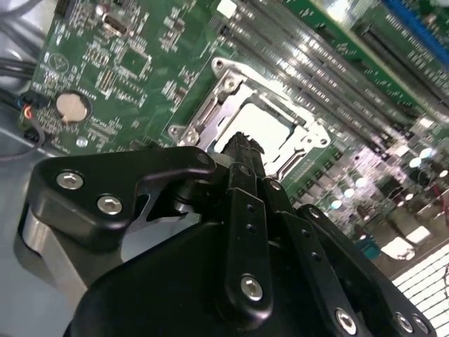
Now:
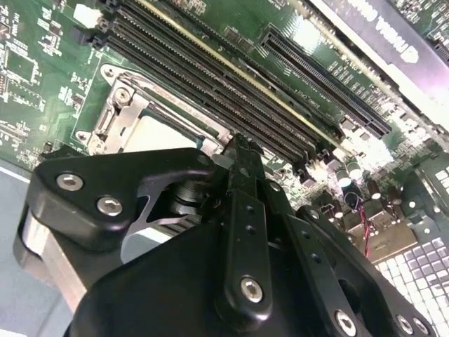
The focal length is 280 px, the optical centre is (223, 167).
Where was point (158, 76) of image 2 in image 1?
[265, 67]
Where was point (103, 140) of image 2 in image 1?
[199, 132]
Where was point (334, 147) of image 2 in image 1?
[409, 128]
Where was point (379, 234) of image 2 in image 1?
[447, 212]
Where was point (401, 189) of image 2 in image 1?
out of view
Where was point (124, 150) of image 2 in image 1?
[218, 141]
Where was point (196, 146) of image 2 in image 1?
[288, 133]
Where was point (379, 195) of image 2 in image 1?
[445, 173]
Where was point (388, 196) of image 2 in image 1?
out of view
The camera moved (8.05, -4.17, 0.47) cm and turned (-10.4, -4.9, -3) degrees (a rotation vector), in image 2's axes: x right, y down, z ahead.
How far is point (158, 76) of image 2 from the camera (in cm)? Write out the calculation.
Match in image 1: (265, 67)
Lens distortion: small
Corrected for the turn = (265, 67) rotated by (10.4, 4.9, 3) degrees = (302, 6)
Parallax in x = 302 − 158 = 144 px
Pixels from centre = 302 − 223 = 79 px
Depth = (focal length × move right − pixels from centre × move ahead) / parallax = (280 × 8.05 − 79 × 0.47) / 144 = (2254 − 37.13) / 144 = 2216.87 / 144 = 15.4 cm
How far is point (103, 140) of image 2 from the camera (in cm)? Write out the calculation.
Match in image 1: (199, 132)
Lens distortion: small
Corrected for the turn = (199, 132) rotated by (10.4, 4.9, 3) degrees = (226, 78)
Parallax in x = 226 − 103 = 123 px
Pixels from centre = 226 − 223 = 3 px
Depth = (focal length × move right − pixels from centre × move ahead) / parallax = (280 × 8.05 − 3 × 0.47) / 123 = (2254 − 1.41) / 123 = 2252.59 / 123 = 18.3 cm
